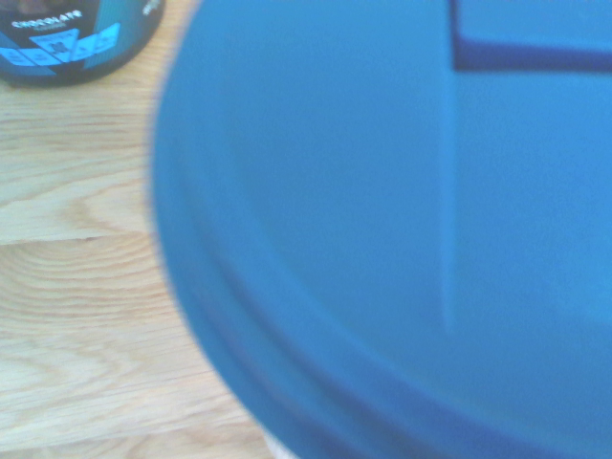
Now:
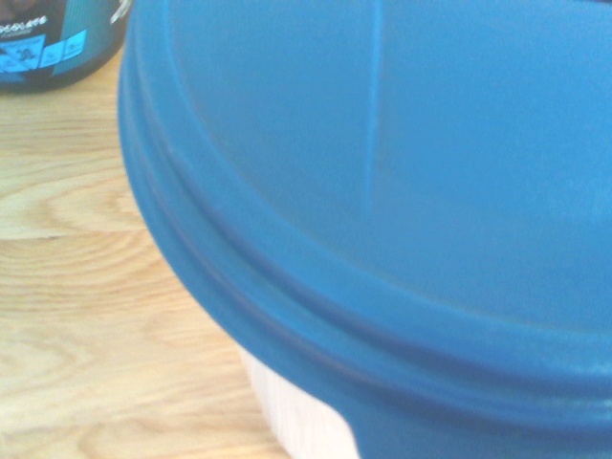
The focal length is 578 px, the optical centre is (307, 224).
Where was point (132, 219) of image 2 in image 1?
hidden
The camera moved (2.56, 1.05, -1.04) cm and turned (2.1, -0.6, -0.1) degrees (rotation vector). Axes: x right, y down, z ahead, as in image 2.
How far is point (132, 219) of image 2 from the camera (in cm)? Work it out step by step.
Same point in image 1: hidden, so can't triangulate
Depth ≈ 30.2 cm
